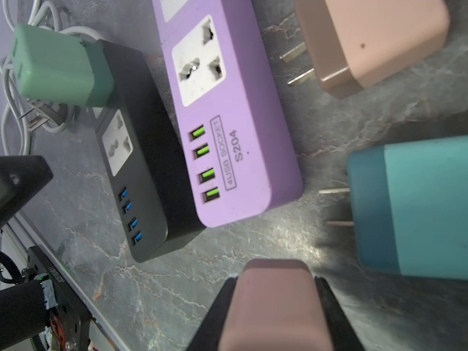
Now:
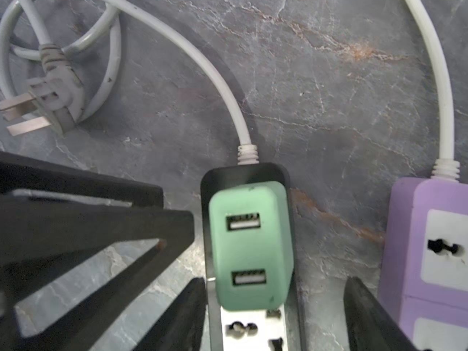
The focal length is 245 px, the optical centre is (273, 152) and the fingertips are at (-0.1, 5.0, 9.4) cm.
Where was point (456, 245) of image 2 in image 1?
out of view
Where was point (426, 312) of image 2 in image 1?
[175, 41]
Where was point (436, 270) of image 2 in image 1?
[170, 7]
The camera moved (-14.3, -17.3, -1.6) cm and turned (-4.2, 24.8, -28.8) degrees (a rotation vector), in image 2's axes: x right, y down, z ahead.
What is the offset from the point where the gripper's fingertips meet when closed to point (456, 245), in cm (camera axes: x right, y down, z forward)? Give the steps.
In image 1: out of view, so can't triangulate
Depth by eye ~ 12.4 cm
Right of the camera ~ 9.3 cm
Down from the camera ~ 4.4 cm
From the fingertips = (right, down, depth) - fingertips = (9.3, 4.4, 12.4) - (-0.1, 5.0, 9.4) = (9.4, -0.6, 3.0) cm
Between the fingers? no
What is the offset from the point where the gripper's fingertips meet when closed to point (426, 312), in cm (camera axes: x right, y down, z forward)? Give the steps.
In image 1: (175, 41)
Lens distortion: small
Corrected for the turn = (175, 41) rotated by (4.2, -24.8, 28.8) degrees = (117, -91)
Shift in y = -91 - 312 = -403 px
Pixels from centre = -91 - 152 = -243 px
Depth = (focal length * move down - pixels from centre * move ahead) / shift = (245 * (-17.3) - (-243) * (-1.6)) / (-403) = (-4238.5 - 388.8) / (-403) = -4627.3 / (-403) = 11.5 cm
Right of the camera ~ 7.2 cm
Down from the camera ~ 7.1 cm
From the fingertips = (right, down, depth) - fingertips = (7.2, 7.1, 11.5) - (-0.1, 5.0, 9.4) = (7.3, 2.1, 2.1) cm
Between the fingers? no
